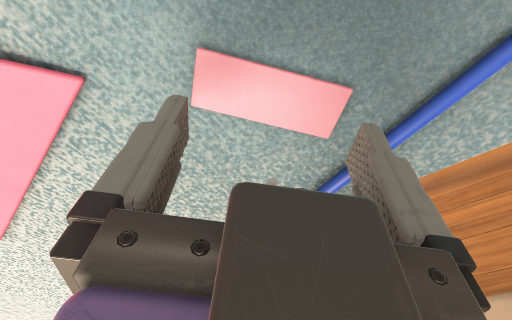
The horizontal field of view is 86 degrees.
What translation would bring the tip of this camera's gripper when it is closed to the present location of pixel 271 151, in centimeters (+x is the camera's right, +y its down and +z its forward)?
(0.3, 1.0, 5.4)

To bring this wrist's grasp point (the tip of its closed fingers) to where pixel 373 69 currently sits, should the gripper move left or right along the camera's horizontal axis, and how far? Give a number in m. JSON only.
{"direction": "right", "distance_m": 0.062}

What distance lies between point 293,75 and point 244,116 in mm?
43

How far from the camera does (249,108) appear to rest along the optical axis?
0.609 ft

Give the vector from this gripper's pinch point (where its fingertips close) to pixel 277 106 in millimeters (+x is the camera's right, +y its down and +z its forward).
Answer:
(5, -19, 26)

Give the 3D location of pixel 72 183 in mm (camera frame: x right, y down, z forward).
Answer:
(-164, 21, 247)

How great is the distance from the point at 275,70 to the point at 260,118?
35 millimetres

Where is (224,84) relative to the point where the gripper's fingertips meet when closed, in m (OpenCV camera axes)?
(-0.029, -0.031, 0.018)

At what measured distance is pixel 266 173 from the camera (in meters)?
0.226

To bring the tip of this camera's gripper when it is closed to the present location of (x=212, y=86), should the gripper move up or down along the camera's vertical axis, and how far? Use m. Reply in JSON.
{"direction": "up", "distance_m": 0.031}

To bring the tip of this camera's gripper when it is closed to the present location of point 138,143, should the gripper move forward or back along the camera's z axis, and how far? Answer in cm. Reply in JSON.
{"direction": "back", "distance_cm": 4.7}

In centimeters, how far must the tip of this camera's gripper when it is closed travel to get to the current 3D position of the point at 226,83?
4.6

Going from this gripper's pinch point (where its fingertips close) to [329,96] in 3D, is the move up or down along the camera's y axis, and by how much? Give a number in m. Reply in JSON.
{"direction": "up", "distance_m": 0.024}

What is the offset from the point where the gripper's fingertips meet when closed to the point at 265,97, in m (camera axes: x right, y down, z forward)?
(-0.003, -0.024, 0.023)

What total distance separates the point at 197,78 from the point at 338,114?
95mm

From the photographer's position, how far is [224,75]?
172 millimetres

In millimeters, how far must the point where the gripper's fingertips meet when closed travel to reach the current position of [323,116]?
48

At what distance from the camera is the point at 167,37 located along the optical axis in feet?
0.531

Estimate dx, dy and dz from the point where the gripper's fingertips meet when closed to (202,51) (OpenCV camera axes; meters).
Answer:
(-0.041, -0.048, 0.006)

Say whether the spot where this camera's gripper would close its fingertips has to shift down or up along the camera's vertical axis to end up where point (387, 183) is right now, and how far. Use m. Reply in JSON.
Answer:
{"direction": "down", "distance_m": 0.026}
